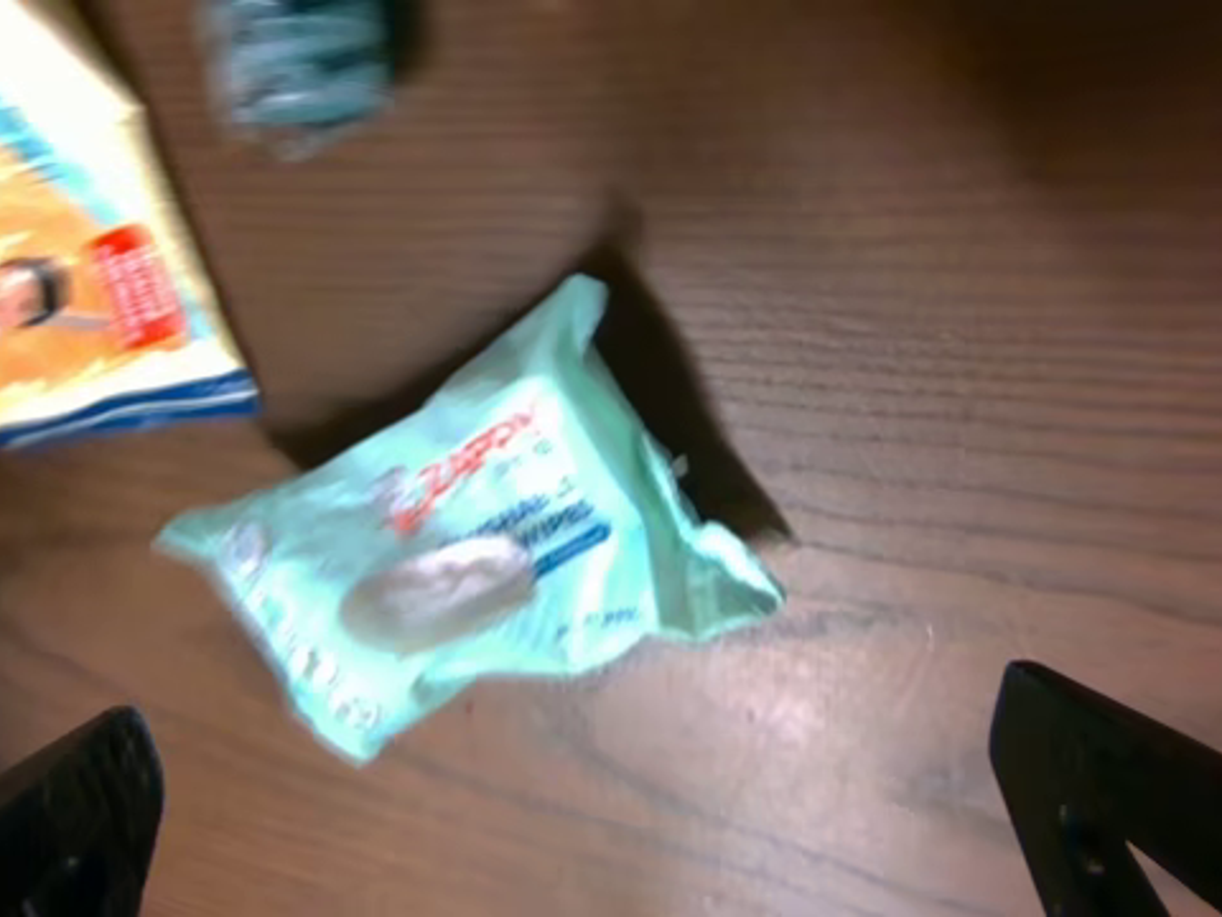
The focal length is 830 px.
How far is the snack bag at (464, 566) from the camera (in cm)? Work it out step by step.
Actual size: about 9.4 cm
Endpoints: (281, 675), (661, 451)
Size in pixels = sqrt((661 - 281)^2 + (675 - 451)^2) = 441 px
Depth = focal length * actual size / size in pixels = 830 * 9.4 / 441 = 17.7 cm
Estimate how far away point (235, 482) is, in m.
0.23
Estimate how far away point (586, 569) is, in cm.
16.0
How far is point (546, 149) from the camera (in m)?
0.17
